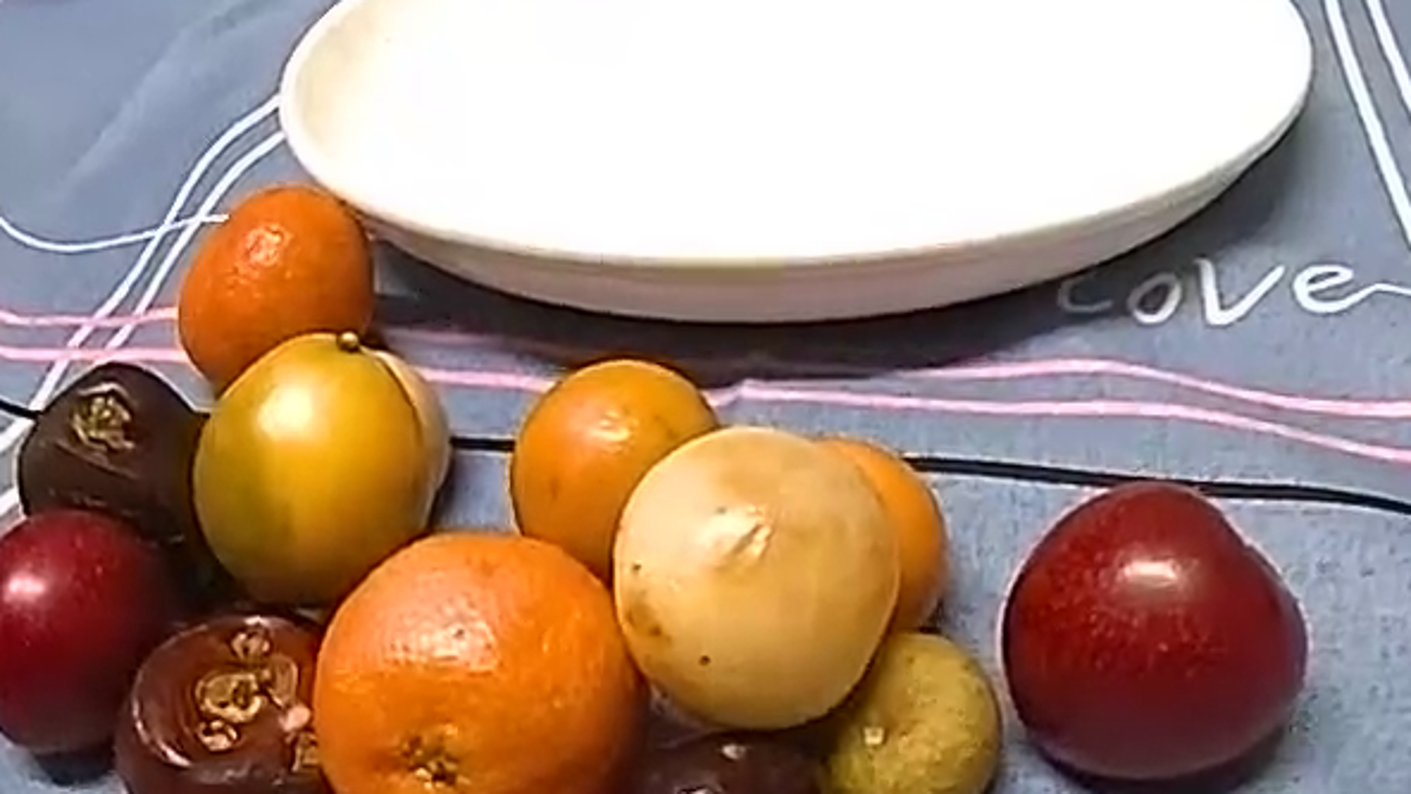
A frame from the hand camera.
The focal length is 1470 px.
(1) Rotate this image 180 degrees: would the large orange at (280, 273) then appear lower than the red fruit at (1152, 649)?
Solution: Yes
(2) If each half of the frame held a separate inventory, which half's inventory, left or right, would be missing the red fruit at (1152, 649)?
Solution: Left
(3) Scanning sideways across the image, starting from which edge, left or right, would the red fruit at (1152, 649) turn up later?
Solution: Left
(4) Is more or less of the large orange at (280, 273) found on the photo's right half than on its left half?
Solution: Less
